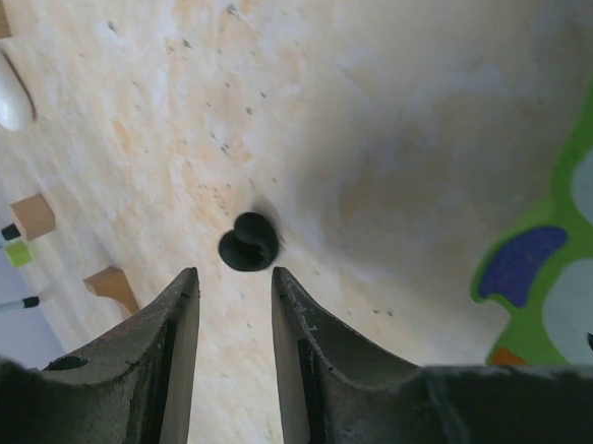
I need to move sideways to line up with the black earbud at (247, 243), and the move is 4 millimetres right.
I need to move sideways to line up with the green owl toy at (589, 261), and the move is 62 millimetres right.
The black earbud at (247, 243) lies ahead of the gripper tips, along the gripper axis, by 21 millimetres.
